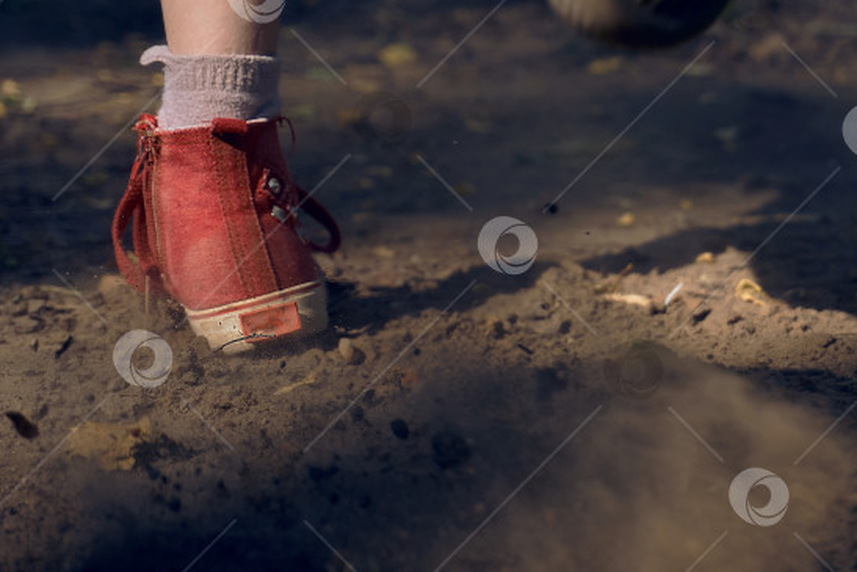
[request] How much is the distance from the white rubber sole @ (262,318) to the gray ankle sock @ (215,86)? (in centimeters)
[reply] About 11.7cm, straight-line.
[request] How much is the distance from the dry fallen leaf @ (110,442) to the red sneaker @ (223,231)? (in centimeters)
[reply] About 13.0cm, straight-line.
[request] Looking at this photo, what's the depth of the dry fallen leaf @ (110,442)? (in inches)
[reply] The depth is 31.0in.
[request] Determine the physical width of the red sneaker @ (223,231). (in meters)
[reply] 0.095m
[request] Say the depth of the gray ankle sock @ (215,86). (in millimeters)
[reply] Maybe 864mm.
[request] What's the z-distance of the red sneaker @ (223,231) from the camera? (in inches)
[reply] The red sneaker @ (223,231) sits about 34.5in away.
